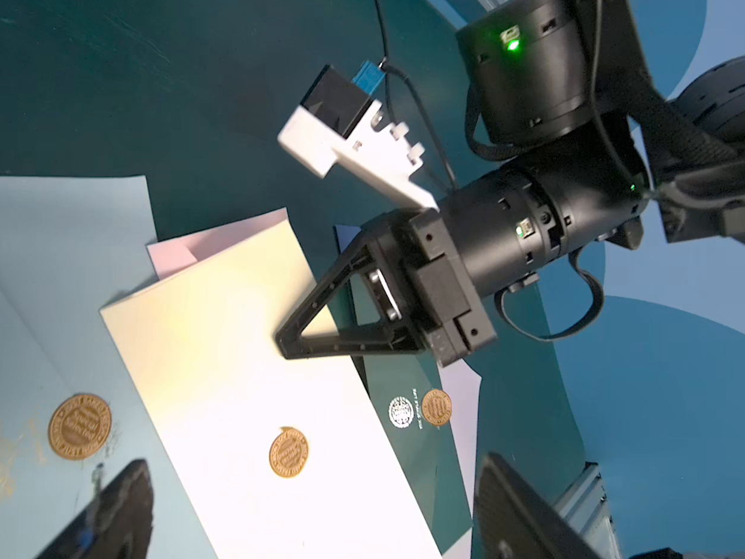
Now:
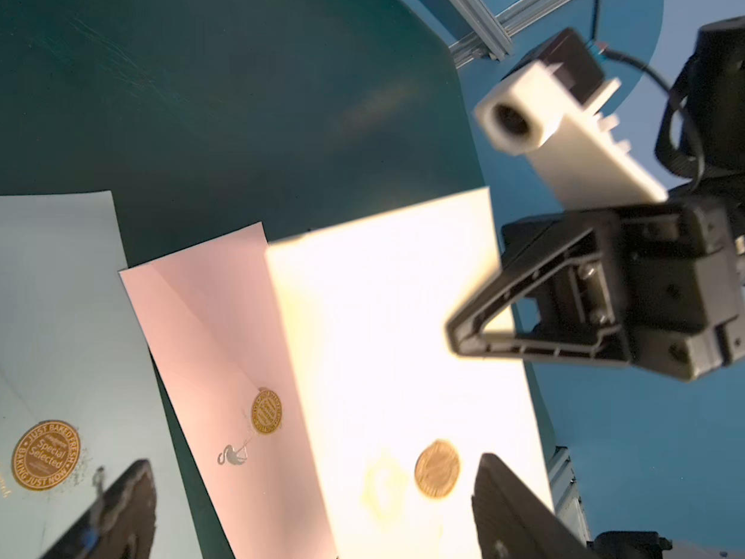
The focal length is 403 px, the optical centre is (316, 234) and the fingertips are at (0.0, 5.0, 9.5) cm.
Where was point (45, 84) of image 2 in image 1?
[84, 75]
